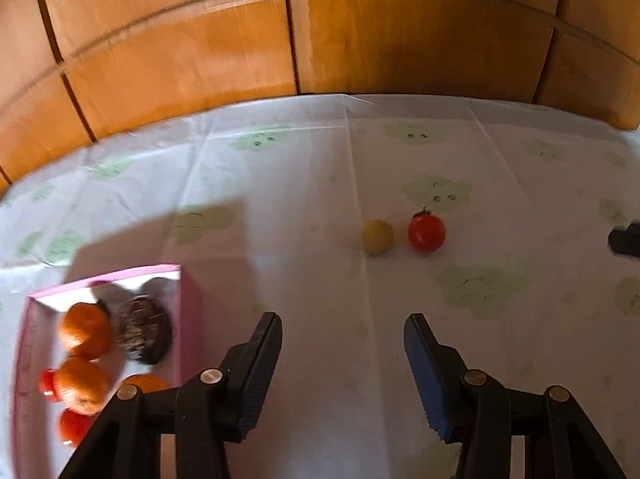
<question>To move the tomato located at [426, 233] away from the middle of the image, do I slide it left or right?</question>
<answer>right</answer>
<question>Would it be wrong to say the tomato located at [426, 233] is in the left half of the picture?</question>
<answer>yes</answer>
